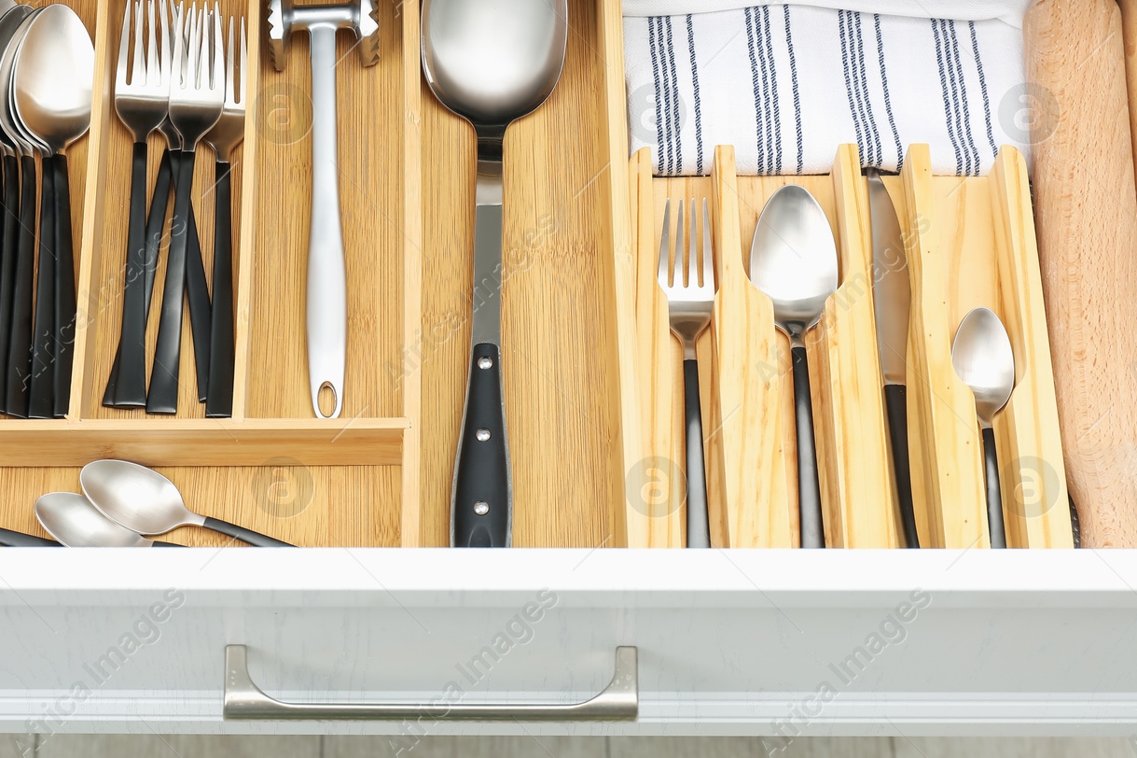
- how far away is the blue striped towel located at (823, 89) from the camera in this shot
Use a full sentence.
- The depth at the blue striped towel located at (823, 89) is 31.5 inches.
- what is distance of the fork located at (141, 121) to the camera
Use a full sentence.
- The fork located at (141, 121) sits 31.7 inches from the camera.
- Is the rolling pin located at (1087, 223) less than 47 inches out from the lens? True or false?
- true
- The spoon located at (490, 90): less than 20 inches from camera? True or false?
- false
